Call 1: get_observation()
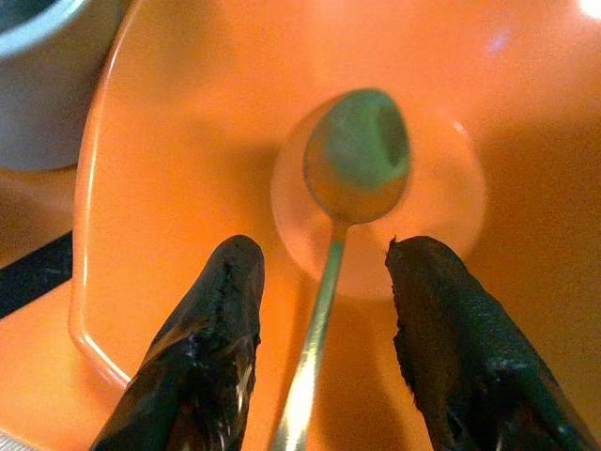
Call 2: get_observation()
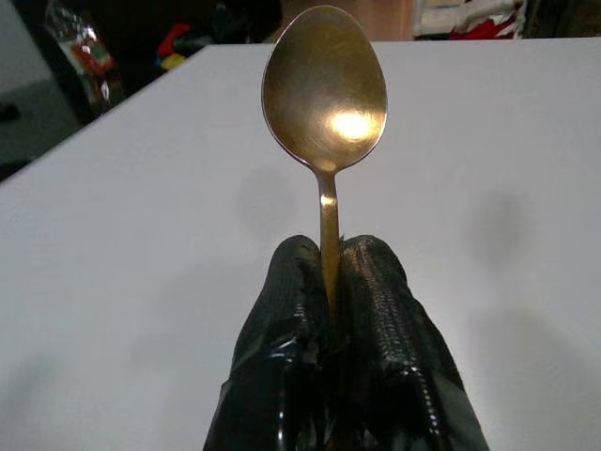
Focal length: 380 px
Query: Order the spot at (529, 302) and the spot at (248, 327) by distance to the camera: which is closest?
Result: Looking at the spot at (529, 302) and the spot at (248, 327), what sits nearer the lens is the spot at (248, 327).
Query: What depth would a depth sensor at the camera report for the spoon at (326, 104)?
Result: Judging by eye, the spoon at (326, 104) is 11.8 cm from the camera.
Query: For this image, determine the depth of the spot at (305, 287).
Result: The spot at (305, 287) appears at a camera distance of 7.2 cm.
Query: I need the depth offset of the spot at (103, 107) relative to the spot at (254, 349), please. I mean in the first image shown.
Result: The spot at (103, 107) is farther from the camera than the spot at (254, 349) by 3.1 cm.
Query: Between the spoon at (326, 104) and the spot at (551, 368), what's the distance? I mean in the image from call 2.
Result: The 3D distance between the spoon at (326, 104) and the spot at (551, 368) comes to 13.0 cm.
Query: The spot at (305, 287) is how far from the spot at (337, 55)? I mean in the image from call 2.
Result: The spot at (305, 287) lies at a distance from the spot at (337, 55) of about 7.8 cm.
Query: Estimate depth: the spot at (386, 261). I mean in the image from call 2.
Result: The spot at (386, 261) sits 8.1 cm from the camera.
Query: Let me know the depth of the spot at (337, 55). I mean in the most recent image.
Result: The estimated depth of the spot at (337, 55) from the camera is 11.6 cm.
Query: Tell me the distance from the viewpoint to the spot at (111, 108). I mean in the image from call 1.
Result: Seen from the camera, the spot at (111, 108) lies at a depth of 10.8 cm.
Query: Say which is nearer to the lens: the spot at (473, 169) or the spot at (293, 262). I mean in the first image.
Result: Between the spot at (473, 169) and the spot at (293, 262), the one that comes first in depth is the spot at (293, 262).
